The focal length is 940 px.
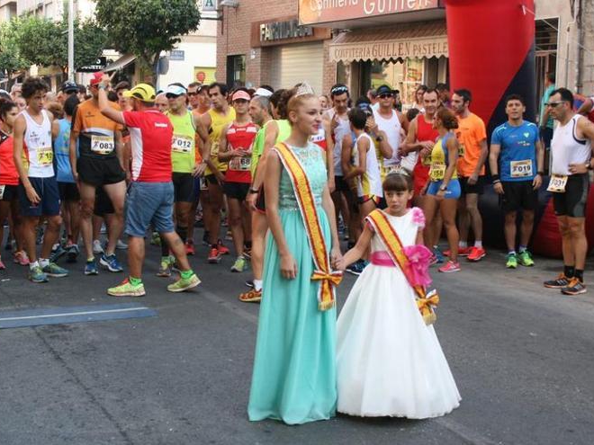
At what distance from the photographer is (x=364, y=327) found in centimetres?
505

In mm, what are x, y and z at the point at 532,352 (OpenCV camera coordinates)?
(1658, 920, 6654)

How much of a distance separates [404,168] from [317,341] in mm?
6315

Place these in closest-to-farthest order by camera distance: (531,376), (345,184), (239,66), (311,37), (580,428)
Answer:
(580,428) < (531,376) < (345,184) < (311,37) < (239,66)

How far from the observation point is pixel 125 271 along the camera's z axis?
967 cm

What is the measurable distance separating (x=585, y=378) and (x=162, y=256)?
4.79 metres

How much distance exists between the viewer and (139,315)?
753cm

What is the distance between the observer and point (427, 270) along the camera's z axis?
17.0 feet

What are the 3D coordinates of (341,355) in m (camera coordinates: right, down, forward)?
(0.24, 0.73, 5.11)

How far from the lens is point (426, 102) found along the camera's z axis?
10755 mm

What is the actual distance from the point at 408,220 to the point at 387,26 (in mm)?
16327

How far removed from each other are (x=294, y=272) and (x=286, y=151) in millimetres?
659

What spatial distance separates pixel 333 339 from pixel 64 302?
3.73 metres

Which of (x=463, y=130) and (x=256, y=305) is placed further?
(x=463, y=130)

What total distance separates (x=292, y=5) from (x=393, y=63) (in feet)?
15.4

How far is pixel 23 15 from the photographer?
5669 cm

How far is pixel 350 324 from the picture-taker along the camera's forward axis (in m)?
5.19

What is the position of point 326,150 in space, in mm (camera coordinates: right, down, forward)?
(275, -677, 8818)

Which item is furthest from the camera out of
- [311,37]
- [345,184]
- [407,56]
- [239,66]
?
[239,66]

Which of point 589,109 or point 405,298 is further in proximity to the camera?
point 589,109

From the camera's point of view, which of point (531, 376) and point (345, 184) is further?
point (345, 184)

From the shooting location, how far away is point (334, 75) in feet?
77.6

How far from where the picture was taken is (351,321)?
5.19 metres
